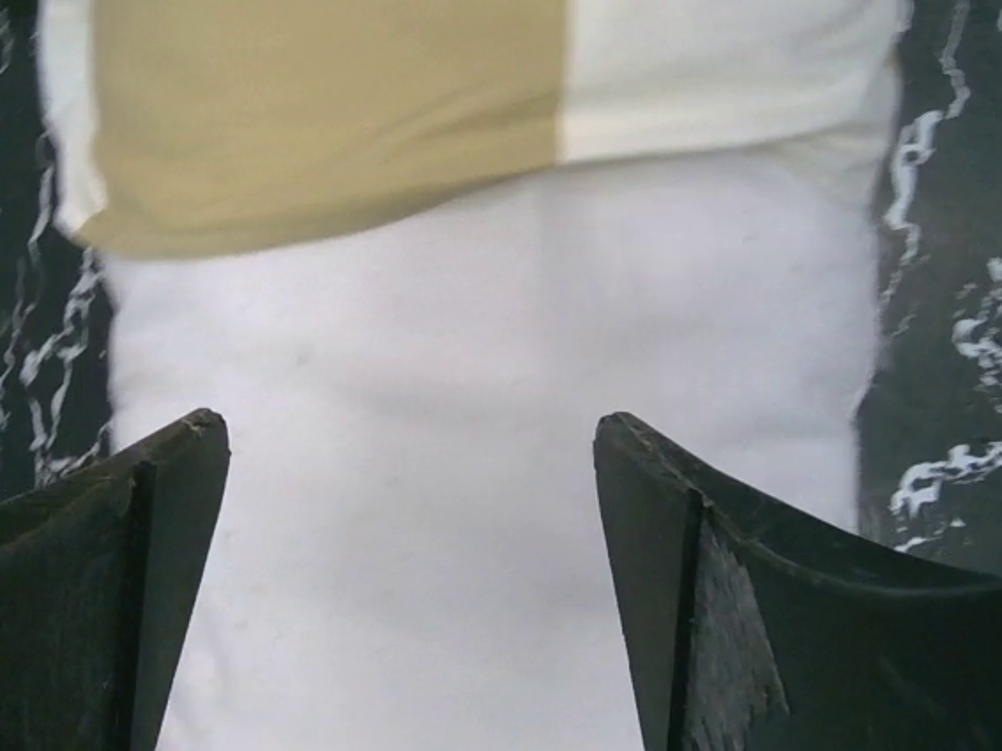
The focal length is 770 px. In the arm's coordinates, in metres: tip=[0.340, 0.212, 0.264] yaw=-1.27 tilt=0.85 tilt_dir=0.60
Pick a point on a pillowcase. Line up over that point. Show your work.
Pillowcase: pixel (403, 64)
Going straight down, the gripper lands at: (506, 376)
Offset right in the image ≈ -0.020 m
Offset up in the image ≈ 0.086 m
Image right, in the arm's axes = (cos(yaw), sin(yaw)) = (cos(-1.27), sin(-1.27)) = (0.296, -0.955)
Image up, in the arm's axes = (-sin(yaw), cos(yaw)) = (0.955, 0.296)
Move = offset right × image right + offset up × image up = -0.020 × (0.296, -0.955) + 0.086 × (0.955, 0.296) = (0.076, 0.045) m
Target = tip + move = (0.340, 0.212) + (0.076, 0.045) = (0.416, 0.257) m
Length of the move = √(0.076² + 0.045²) = 0.088 m
Lined up before the move (within 0.02 m)? 0.088 ≥ 0.02, so no
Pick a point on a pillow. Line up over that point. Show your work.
Pillow: pixel (492, 435)
Going straight down, the gripper lands at: (506, 376)
Offset right in the image ≈ -0.005 m
Offset up in the image ≈ -0.018 m
Image right, in the arm's axes = (cos(yaw), sin(yaw)) = (cos(-1.27), sin(-1.27)) = (0.296, -0.955)
Image up, in the arm's axes = (-sin(yaw), cos(yaw)) = (0.955, 0.296)
Move = offset right × image right + offset up × image up = -0.005 × (0.296, -0.955) + (-0.018) × (0.955, 0.296) = (-0.019, -0.001) m
Target = tip + move = (0.340, 0.212) + (-0.019, -0.001) = (0.321, 0.211) m
Length of the move = √((-0.019)² + (-0.001)²) = 0.019 m
Lined up before the move (within 0.02 m)? 0.019 < 0.02, so yes
